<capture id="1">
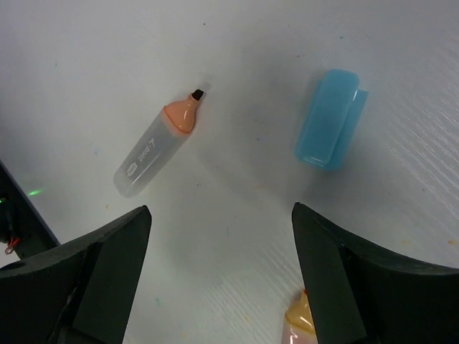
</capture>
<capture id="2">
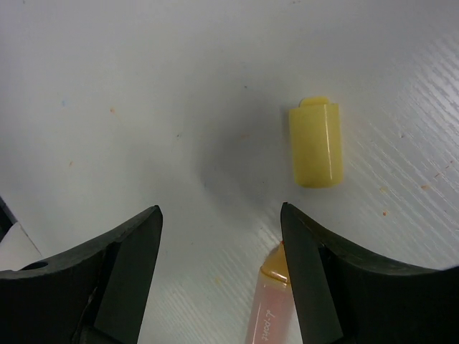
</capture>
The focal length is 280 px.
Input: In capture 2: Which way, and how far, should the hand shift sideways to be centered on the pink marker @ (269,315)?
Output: 0.028 m to the right.
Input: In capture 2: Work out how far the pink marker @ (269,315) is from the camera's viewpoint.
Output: 0.170 m.
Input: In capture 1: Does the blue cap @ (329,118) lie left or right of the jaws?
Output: Right.
